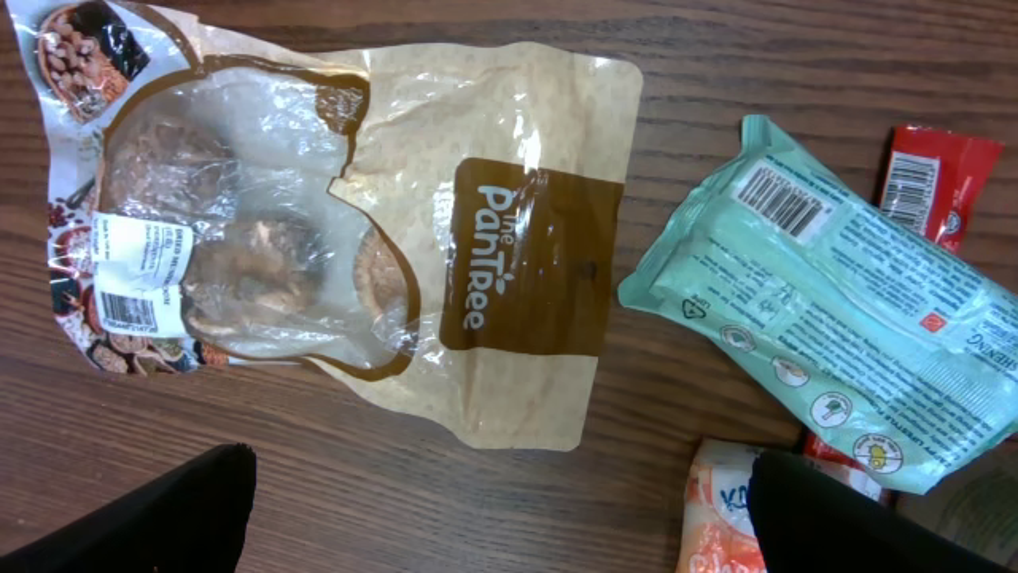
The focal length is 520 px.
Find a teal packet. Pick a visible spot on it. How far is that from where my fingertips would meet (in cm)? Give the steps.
Where the fingertips would meet: at (503, 473), depth ≈ 9.5 cm
Teal packet: at (861, 320), depth ≈ 16.6 cm
Ahead = object depth − fingertip depth = 16.6 − 9.5 = 7.1 cm
Right of the fingertips ≈ 11.6 cm
Down from the fingertips ≈ -2.3 cm
Straight-line distance = √(ahead² + right² + down²) = √(7.1² + 11.6² + (-2.3)²) = 13.8 cm
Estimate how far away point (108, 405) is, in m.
0.245
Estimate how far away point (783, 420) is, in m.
0.205
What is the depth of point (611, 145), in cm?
19.5
